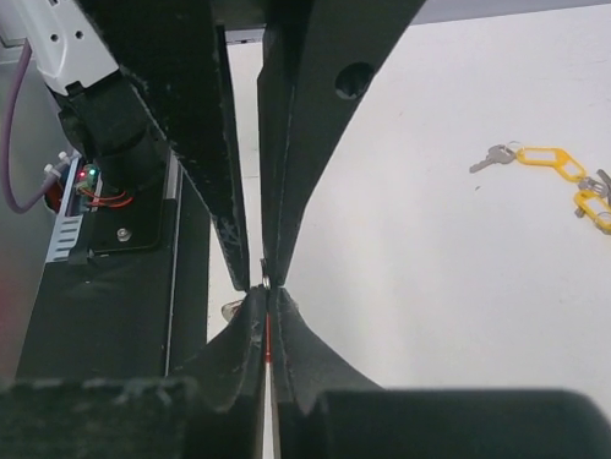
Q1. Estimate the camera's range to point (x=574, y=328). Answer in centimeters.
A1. 40.2 cm

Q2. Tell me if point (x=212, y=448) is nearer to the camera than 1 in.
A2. No

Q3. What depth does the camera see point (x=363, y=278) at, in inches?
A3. 17.2 in

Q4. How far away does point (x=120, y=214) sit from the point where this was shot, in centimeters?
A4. 47.8 cm

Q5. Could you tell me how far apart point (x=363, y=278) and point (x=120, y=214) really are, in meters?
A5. 0.252 m

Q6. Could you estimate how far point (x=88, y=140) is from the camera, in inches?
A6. 16.4 in

